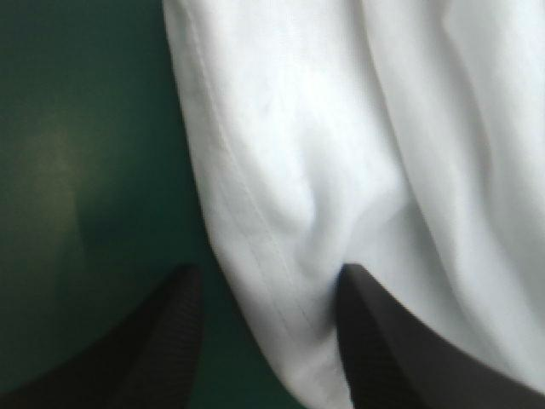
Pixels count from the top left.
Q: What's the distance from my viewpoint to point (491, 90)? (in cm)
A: 11.9 cm
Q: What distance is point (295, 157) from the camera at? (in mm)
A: 119 mm
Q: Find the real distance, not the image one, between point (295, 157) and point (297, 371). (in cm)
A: 6.6 cm
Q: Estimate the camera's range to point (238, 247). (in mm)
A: 120 mm
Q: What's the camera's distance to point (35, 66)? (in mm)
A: 111 mm
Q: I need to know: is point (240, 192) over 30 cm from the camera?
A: Nope
